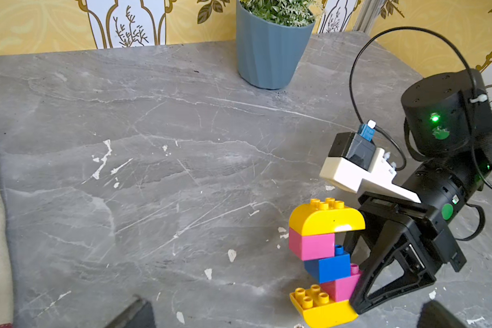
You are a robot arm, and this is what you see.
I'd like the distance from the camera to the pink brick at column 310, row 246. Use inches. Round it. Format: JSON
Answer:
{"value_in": 9}
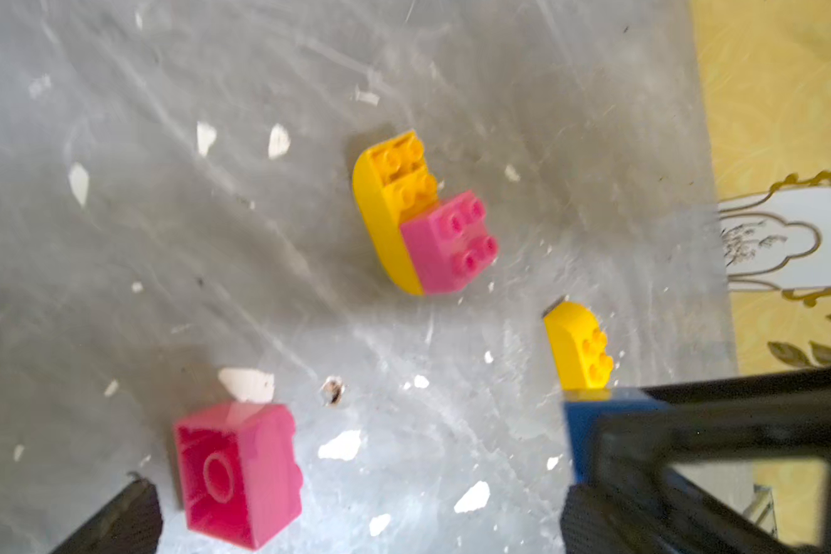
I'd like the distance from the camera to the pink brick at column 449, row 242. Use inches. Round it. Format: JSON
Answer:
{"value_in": 7}
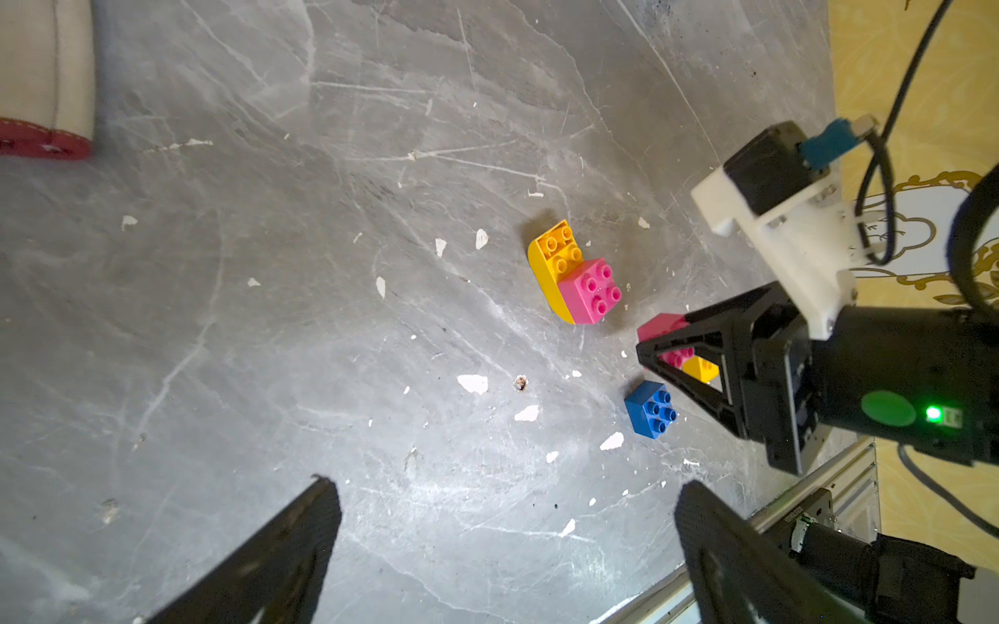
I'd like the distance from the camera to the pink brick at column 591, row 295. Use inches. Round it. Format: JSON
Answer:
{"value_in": 9}
